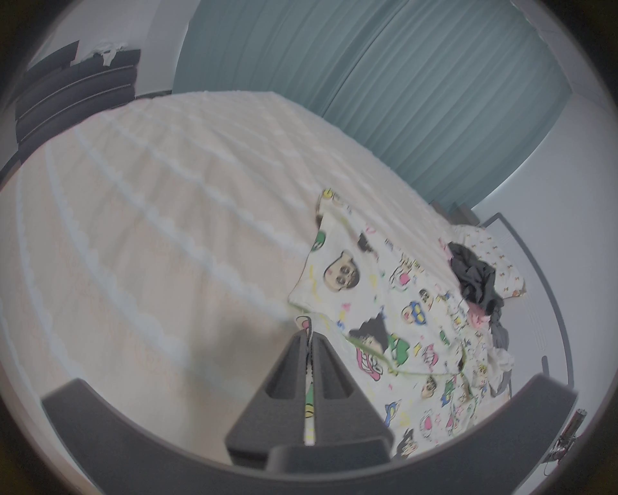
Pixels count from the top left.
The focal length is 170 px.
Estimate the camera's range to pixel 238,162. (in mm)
About 246 mm from the camera.
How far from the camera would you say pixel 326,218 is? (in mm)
The camera is 229 mm from pixel 326,218.
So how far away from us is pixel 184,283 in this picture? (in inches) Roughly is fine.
Its depth is about 5 in.
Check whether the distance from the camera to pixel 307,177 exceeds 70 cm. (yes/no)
no
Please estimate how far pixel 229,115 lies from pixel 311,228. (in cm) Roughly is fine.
Roughly 40 cm.
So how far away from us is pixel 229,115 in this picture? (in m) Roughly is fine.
0.34 m.
